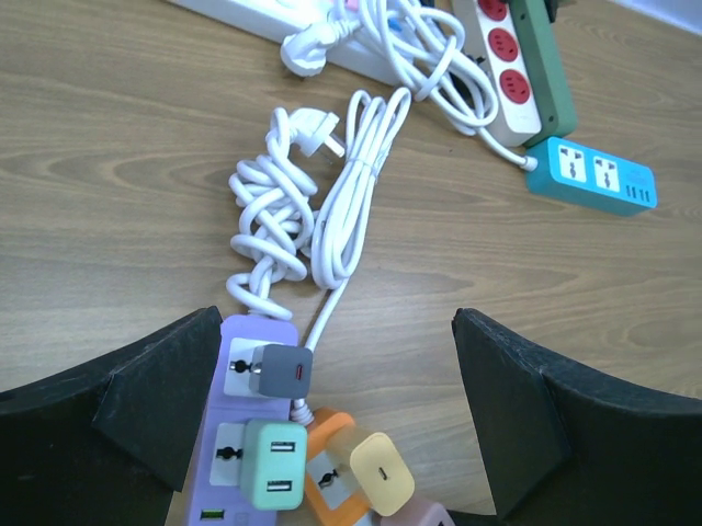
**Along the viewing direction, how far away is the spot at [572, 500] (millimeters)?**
75 millimeters

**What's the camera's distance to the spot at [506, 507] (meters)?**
0.104 meters

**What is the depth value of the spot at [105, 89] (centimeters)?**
29.0 centimeters

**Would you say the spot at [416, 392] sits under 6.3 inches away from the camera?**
no

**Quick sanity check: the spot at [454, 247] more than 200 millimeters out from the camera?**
yes

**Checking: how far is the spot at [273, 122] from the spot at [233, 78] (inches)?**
2.8 inches

